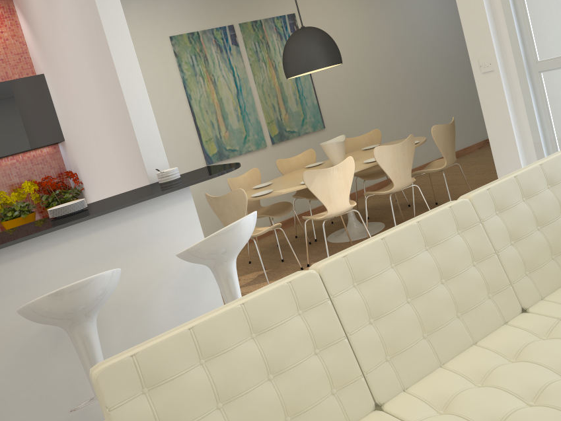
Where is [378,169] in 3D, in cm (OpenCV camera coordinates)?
(114, -48, 681)

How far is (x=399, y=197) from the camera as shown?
283 inches

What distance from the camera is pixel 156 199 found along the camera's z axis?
3.17 m

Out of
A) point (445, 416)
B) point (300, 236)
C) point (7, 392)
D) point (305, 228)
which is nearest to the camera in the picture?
point (445, 416)

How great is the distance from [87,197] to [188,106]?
168 centimetres

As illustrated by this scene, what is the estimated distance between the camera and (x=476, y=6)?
452 cm

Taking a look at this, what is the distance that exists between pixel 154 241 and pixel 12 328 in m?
0.79

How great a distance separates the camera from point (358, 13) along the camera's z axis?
25.4ft

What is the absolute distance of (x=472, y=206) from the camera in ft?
7.81

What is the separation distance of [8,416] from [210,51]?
4.75m

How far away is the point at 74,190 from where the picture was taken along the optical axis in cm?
556

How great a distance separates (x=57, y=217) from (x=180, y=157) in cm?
332

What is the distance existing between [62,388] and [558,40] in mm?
3982

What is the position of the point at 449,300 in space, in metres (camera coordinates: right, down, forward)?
(0.63, 0.33, 2.21)

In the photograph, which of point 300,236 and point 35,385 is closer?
point 35,385

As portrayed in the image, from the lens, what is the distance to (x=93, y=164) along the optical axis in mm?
4900

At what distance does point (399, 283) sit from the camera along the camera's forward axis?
7.00ft

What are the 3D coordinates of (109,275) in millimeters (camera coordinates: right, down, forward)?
(-731, 278, 2528)

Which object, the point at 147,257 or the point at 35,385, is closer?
the point at 35,385

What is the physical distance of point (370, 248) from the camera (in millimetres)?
2121

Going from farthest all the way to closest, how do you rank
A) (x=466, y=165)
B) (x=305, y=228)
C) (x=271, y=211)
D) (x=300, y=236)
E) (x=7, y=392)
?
1. (x=466, y=165)
2. (x=300, y=236)
3. (x=271, y=211)
4. (x=305, y=228)
5. (x=7, y=392)

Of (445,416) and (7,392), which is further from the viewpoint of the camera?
(7,392)

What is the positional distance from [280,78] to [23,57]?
9.61 feet
